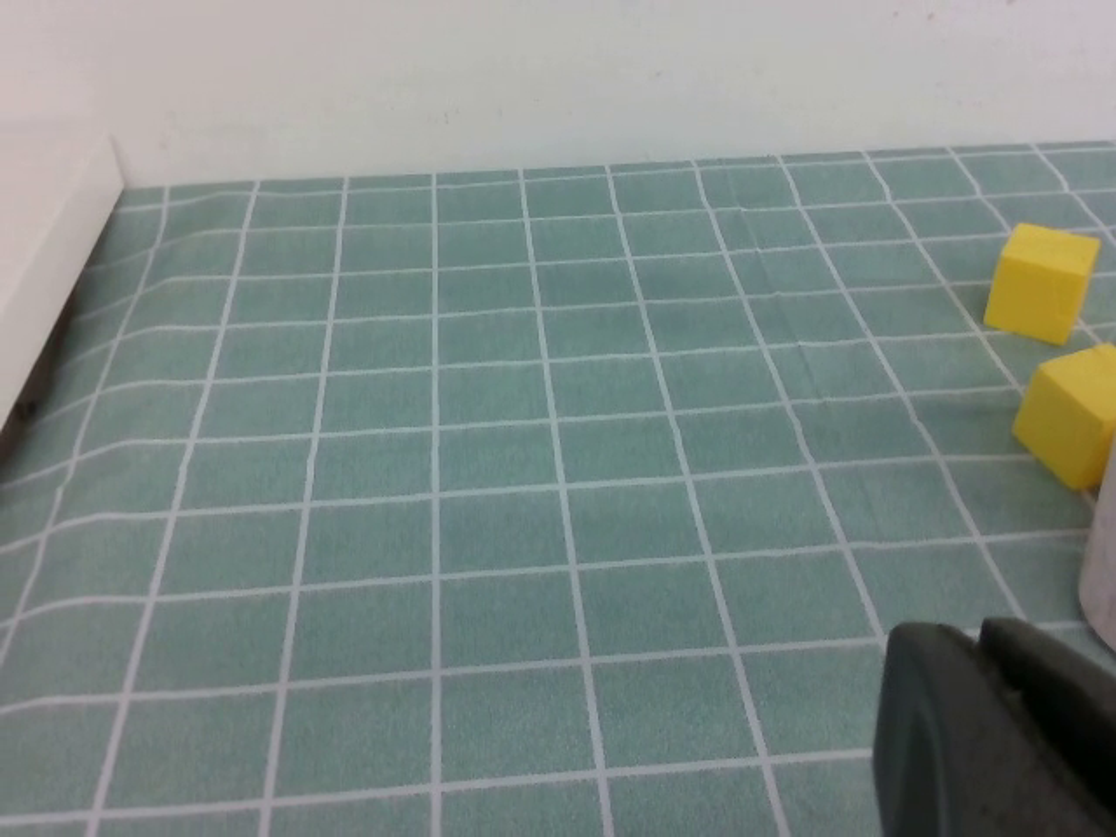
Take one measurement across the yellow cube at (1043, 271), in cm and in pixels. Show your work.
Physical size ≈ 5.1 cm
Endpoints: (1027, 334), (1055, 230)
Apparent size = √((1055 - 1027)² + (334 - 230)²) = 108 px
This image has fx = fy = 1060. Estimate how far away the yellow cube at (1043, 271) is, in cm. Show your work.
Distance = focal length · physical size / apparent size = 1060 · 5.1 / 108 = 50.1 cm
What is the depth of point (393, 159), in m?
0.66
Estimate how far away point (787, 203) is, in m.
0.62
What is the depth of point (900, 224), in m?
0.60
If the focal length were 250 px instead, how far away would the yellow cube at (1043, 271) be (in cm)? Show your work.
Distance = focal length · physical size / apparent size = 250 · 5.1 / 108 = 11.8 cm
